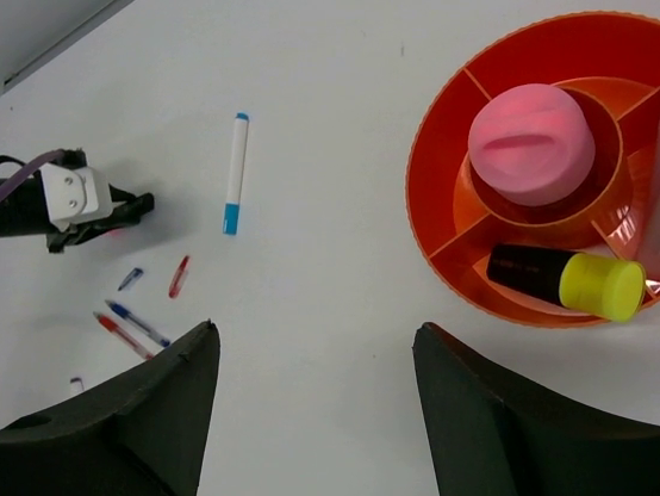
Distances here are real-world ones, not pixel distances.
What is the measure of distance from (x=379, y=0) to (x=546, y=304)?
0.957 ft

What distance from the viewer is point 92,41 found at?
67.5 centimetres

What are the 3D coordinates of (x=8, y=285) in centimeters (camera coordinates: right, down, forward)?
(-53.0, 6.2, 76.0)

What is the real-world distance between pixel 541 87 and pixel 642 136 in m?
0.09

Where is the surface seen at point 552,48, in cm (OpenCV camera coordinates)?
(11.2, -10.1, 23.9)

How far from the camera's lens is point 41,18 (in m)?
0.75

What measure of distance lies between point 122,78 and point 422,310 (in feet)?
1.68

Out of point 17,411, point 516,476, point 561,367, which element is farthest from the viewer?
point 17,411

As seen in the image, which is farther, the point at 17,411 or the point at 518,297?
the point at 17,411

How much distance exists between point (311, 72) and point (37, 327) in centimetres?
56.7

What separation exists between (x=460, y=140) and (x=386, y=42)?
0.529 feet

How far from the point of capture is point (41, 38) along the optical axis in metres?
0.80

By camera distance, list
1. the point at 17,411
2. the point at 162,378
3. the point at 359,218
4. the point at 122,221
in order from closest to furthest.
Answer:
the point at 162,378 < the point at 359,218 < the point at 122,221 < the point at 17,411

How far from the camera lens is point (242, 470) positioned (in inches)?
17.10

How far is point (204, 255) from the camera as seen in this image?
1.620 feet

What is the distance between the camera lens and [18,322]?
728 millimetres

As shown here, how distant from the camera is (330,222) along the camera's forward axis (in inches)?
15.97

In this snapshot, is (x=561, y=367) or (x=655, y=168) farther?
(x=561, y=367)

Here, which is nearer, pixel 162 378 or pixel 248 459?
pixel 162 378

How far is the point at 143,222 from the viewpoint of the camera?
560 mm

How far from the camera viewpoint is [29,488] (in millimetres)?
51

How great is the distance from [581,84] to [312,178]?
225 millimetres

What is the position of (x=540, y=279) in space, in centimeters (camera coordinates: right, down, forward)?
(10.4, 1.6, 23.2)
